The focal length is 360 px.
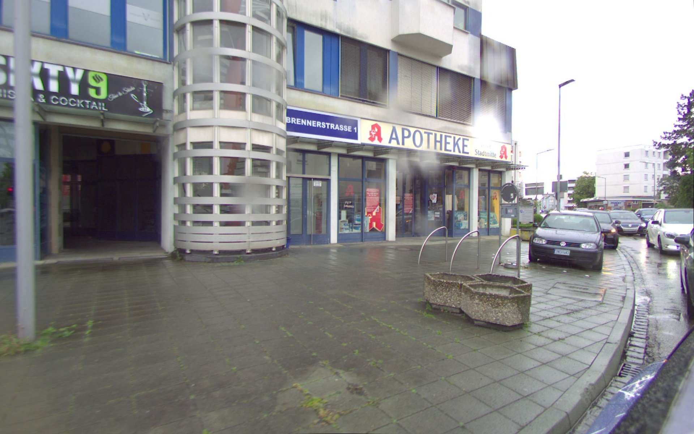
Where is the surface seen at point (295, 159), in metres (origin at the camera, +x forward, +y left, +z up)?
(13.25, 1.71, 1.89)

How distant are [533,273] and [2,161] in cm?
1192

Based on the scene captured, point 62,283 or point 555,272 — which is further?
point 555,272

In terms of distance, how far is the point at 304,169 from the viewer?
44.1ft

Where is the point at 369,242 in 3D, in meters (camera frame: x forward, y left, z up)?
(12.62, -0.94, -1.00)

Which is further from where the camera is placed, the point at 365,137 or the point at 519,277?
the point at 365,137

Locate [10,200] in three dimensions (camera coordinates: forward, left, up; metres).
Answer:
(7.97, 7.37, 0.27)

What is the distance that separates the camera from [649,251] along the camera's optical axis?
12.4 metres

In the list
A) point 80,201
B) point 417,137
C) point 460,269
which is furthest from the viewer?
point 80,201

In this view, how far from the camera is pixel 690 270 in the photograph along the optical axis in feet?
17.7

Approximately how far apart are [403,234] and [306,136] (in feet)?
23.4

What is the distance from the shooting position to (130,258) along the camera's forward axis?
861 centimetres

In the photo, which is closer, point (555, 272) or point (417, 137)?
point (555, 272)

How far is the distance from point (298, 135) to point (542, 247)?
25.0 feet

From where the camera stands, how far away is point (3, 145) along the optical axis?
310 inches

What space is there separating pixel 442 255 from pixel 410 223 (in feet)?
27.2

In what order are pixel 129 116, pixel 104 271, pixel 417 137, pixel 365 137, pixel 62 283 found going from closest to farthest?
pixel 62 283
pixel 104 271
pixel 129 116
pixel 365 137
pixel 417 137

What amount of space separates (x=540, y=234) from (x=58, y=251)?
1300cm

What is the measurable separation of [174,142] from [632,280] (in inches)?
432

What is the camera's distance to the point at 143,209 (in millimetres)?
18014

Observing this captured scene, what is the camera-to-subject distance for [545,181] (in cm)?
4499

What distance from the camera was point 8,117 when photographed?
785cm

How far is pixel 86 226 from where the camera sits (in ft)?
50.4
